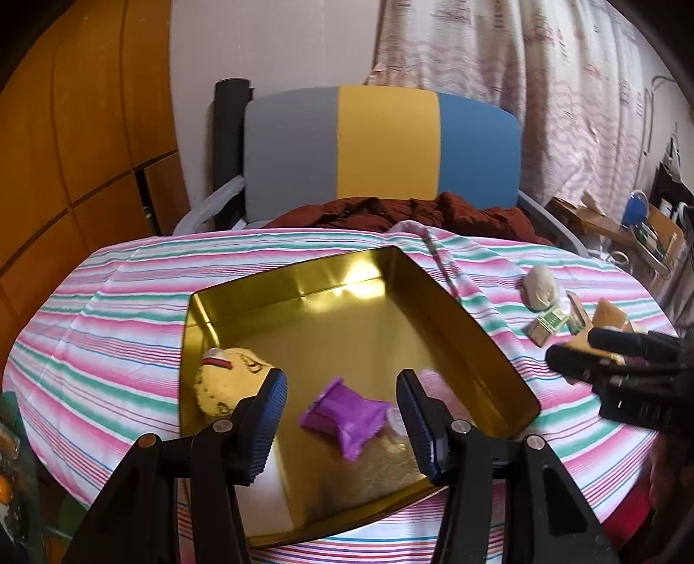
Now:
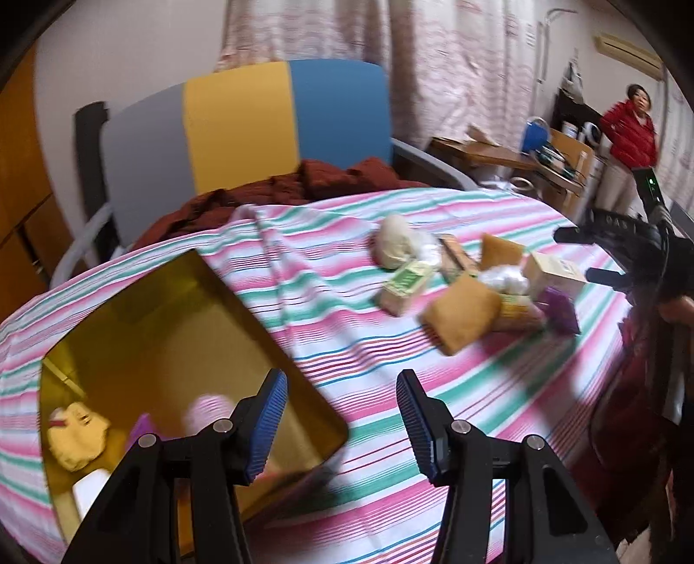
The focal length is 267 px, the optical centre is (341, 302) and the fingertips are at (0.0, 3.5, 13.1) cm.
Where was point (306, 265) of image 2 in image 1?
[478, 289]
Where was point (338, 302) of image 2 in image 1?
[505, 324]
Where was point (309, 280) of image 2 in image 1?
[483, 302]
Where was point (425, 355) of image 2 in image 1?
[557, 379]
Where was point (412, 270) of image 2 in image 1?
[555, 314]
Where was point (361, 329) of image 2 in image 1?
[521, 349]
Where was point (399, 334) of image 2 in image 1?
[542, 360]
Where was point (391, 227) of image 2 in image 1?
[542, 277]
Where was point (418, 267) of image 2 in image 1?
[558, 312]
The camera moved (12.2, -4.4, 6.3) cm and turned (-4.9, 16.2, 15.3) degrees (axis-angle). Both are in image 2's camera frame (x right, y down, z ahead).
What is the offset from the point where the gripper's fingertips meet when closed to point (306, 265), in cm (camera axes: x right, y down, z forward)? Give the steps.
Same point in image 1: (478, 289)
Lens distortion: too large to triangulate
Depth ≈ 32.2 cm
Right of the camera ≈ -4.3 cm
Down from the camera ≈ -4.6 cm
From the fingertips = (right, down, depth) - fingertips = (-4.3, -4.6, 32.2) - (0.0, 3.5, 13.1) = (-4.3, -8.1, 19.1) cm
If I closed now, would that point be between the fingertips? no
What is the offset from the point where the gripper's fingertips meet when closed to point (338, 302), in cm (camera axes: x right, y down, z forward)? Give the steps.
Same point in image 1: (505, 324)
Lens distortion: too large to triangulate
Depth ≈ 27.9 cm
Right of the camera ≈ -0.2 cm
Down from the camera ≈ -0.1 cm
From the fingertips = (right, down, depth) - fingertips = (-0.2, -0.1, 27.9) - (0.0, 3.5, 13.1) = (-0.2, -3.6, 14.8) cm
If I closed now, would that point be between the fingertips? no
